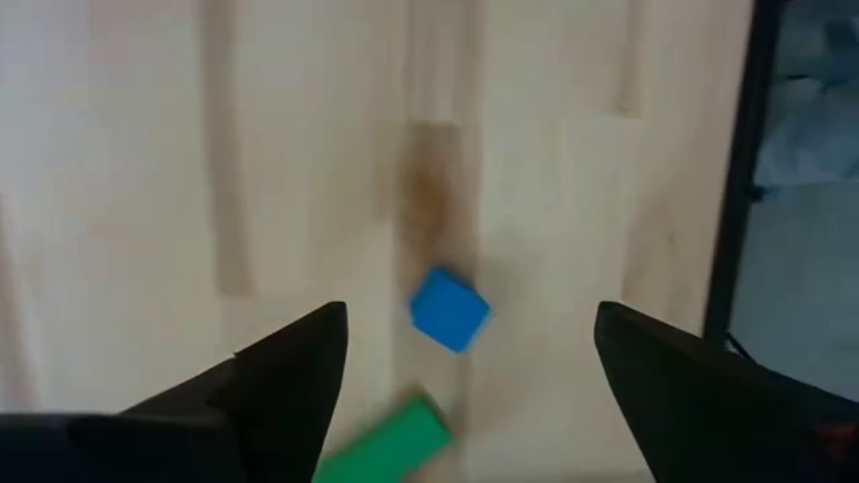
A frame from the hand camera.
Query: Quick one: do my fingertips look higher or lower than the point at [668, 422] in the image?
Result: Higher
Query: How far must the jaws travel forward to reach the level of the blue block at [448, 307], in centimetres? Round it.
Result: About 10 centimeters
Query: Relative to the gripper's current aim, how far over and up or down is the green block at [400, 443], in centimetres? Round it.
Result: Left 3 centimeters, down 14 centimeters
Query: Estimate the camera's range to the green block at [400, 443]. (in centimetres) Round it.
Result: About 25 centimeters
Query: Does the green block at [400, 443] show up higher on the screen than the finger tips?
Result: No
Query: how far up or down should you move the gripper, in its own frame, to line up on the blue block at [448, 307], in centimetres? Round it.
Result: Down 5 centimeters
